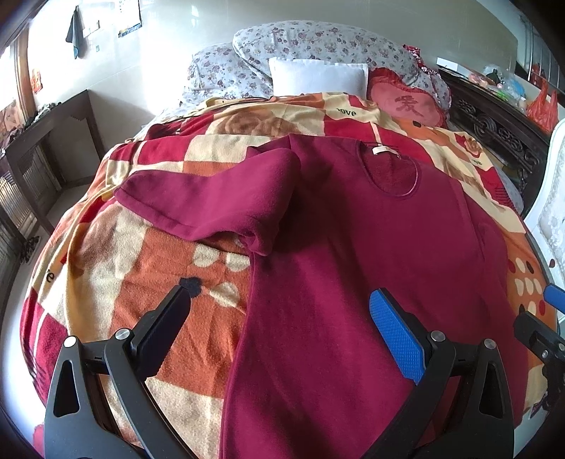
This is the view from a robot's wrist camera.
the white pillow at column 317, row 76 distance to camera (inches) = 25.9
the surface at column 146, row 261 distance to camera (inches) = 9.1
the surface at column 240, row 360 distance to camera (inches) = 6.4
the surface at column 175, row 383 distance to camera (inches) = 6.0
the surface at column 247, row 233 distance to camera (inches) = 7.3
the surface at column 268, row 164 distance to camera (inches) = 9.5
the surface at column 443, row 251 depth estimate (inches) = 8.9
